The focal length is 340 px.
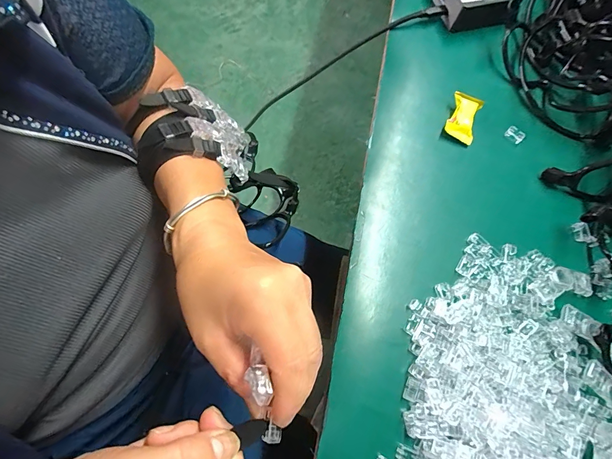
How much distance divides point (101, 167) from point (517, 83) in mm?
411

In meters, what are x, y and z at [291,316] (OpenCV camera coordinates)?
(-0.007, 0.045, 0.176)

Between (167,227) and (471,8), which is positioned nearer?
(167,227)

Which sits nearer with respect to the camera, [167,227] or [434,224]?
[167,227]

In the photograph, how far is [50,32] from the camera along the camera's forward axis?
0.189 metres

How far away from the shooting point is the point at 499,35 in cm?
37.6

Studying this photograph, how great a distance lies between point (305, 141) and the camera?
1.151 meters

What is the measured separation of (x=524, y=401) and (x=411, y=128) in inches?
9.94

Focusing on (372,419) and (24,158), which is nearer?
(24,158)

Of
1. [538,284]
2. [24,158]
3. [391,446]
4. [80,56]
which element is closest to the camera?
[24,158]

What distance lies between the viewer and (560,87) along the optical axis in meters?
0.366

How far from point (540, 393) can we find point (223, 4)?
153.1 cm

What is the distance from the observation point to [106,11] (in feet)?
0.720

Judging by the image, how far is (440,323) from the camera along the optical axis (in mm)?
274

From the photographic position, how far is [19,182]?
19.0 centimetres

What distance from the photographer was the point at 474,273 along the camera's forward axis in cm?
29.8

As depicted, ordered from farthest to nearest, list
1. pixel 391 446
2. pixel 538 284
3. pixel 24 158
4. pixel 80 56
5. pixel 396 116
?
pixel 396 116 > pixel 538 284 > pixel 391 446 > pixel 80 56 > pixel 24 158

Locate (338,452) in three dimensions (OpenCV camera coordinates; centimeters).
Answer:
(2.4, 16.2, 25.1)

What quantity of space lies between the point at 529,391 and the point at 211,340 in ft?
0.787

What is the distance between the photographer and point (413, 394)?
0.263 metres

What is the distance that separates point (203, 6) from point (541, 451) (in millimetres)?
1560

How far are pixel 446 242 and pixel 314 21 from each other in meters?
1.283

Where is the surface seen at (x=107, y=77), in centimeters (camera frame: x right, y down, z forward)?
(-13.4, -10.2, 23.2)
